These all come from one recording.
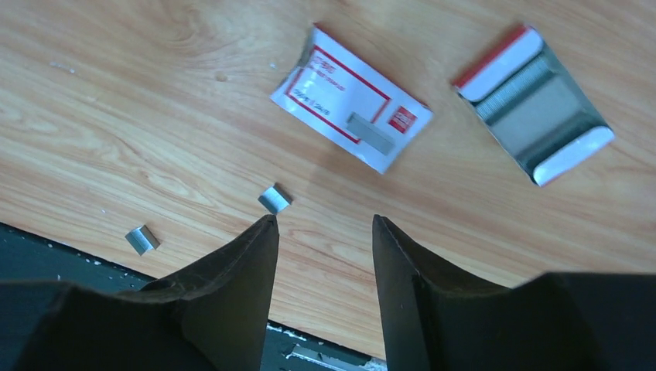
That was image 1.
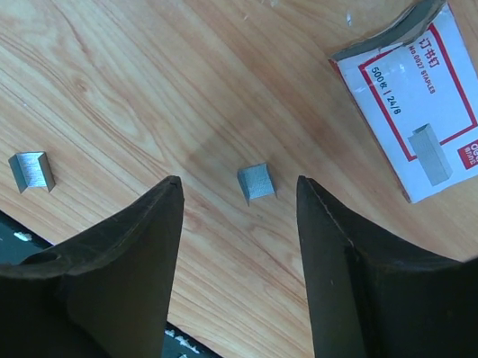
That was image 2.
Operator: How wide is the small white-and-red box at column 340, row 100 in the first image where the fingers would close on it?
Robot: 38 mm
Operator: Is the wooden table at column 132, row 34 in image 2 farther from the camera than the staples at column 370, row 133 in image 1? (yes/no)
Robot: no
